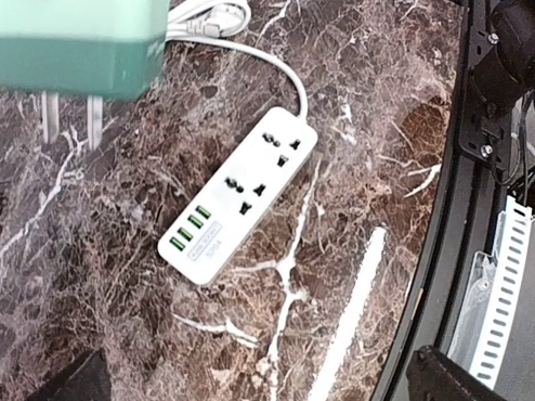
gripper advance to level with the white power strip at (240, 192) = 7.7 inches
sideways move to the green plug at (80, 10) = left: 1.4 inches
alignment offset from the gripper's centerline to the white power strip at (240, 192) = left: 0.6 inches and down: 1.6 inches
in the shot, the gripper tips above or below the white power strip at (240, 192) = below
